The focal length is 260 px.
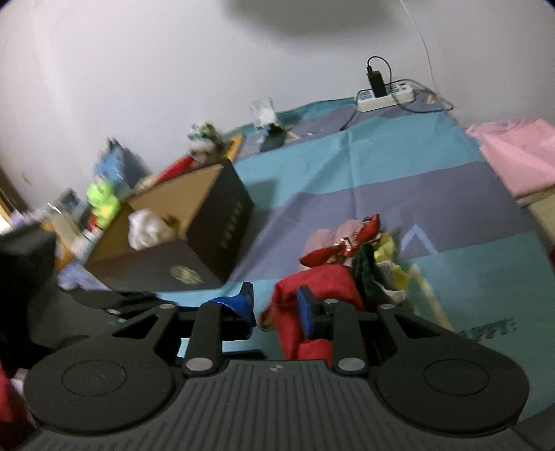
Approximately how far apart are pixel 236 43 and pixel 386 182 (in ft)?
1.943

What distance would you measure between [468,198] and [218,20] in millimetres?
764

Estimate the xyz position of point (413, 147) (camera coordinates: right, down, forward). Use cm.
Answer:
(25.8, -14.9, 42.9)

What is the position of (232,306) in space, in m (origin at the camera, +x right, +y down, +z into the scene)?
(-0.019, 0.033, 0.102)

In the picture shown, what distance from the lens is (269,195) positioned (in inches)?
20.06

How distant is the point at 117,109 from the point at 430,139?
1.034 m

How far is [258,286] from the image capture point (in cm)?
34.8

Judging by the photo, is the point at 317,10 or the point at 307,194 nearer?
the point at 307,194

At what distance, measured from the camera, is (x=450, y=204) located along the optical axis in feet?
1.011

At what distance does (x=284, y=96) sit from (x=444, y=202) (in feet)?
1.929

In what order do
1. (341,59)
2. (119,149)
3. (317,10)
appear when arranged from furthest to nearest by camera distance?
1. (119,149)
2. (341,59)
3. (317,10)

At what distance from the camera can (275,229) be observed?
0.409 metres

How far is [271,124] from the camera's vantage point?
0.670 metres

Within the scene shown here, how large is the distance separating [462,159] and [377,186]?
17.2 centimetres

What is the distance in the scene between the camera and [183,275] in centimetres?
36.0

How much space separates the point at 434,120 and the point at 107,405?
24.84 inches

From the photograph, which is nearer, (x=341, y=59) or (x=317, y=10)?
(x=317, y=10)

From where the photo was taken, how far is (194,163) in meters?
0.824

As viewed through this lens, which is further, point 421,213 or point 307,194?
point 307,194

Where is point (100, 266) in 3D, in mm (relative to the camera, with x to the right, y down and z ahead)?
(-329, 76, 393)

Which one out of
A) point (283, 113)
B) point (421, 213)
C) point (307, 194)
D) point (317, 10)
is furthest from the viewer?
point (283, 113)

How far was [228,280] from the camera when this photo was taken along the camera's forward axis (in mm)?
376

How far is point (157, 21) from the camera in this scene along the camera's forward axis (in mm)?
555
